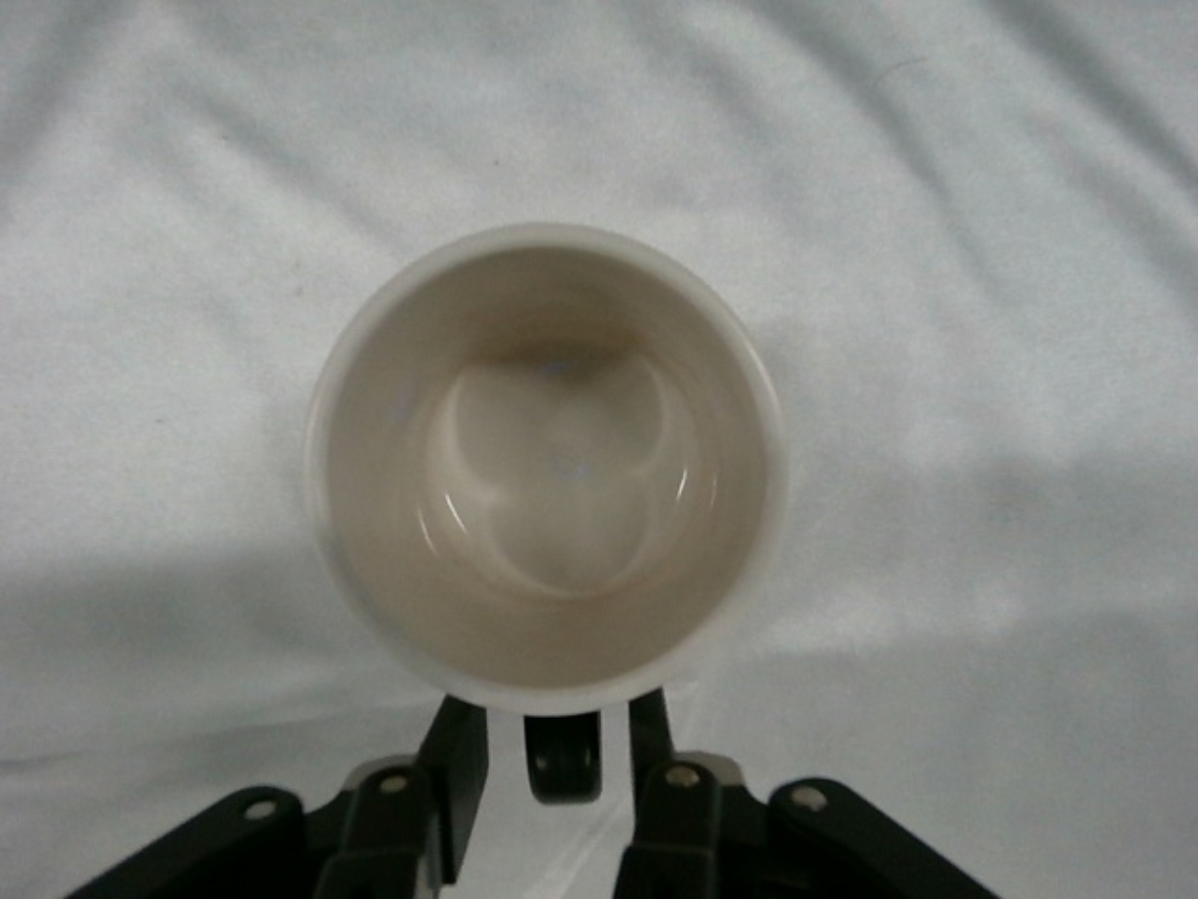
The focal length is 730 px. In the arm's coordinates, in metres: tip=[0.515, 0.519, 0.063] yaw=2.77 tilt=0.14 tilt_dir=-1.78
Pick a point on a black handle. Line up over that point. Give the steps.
Black handle: pixel (560, 748)
Going straight down, the gripper lands at: (555, 716)
Offset right in the image ≈ 0.001 m
Offset up in the image ≈ -0.004 m
Image right, in the arm's axes = (cos(yaw), sin(yaw)) = (cos(2.77), sin(2.77)) = (-0.932, 0.363)
Image up, in the arm's axes = (-sin(yaw), cos(yaw)) = (-0.363, -0.932)
Move = offset right · image right + offset up · image up = 0.001 · (-0.932, 0.363) + (-0.004) · (-0.363, -0.932) = (0.001, 0.004) m
Target = tip + move = (0.515, 0.519) + (0.001, 0.004) = (0.516, 0.523) m
Length of the move = √(0.001² + 0.004²) = 0.004 m
Lined up already (within 0.02 m)? 0.004 < 0.02, so yes
